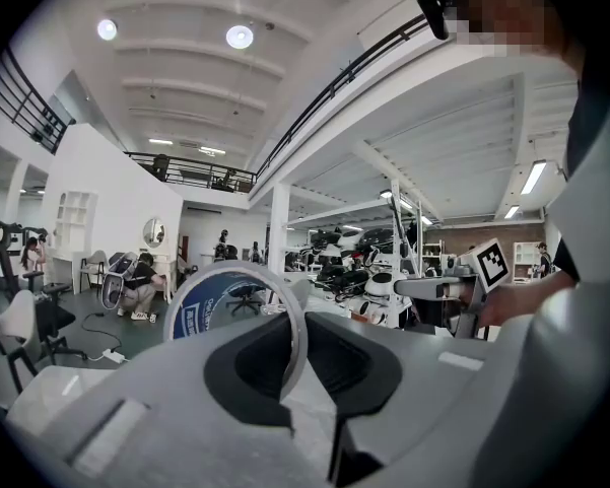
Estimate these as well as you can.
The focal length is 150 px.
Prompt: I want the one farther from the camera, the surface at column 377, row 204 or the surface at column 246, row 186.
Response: the surface at column 246, row 186

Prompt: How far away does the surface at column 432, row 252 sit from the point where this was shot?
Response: 4.65 m

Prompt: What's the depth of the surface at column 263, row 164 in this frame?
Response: 4.44 m

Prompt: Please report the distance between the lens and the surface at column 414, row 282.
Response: 0.21 m

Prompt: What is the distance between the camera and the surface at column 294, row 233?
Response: 5.45 m

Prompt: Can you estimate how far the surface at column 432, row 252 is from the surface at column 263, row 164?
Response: 6.56 m

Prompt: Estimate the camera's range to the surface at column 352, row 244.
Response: 1.43 m

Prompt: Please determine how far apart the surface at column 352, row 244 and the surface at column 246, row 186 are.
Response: 4.83 m

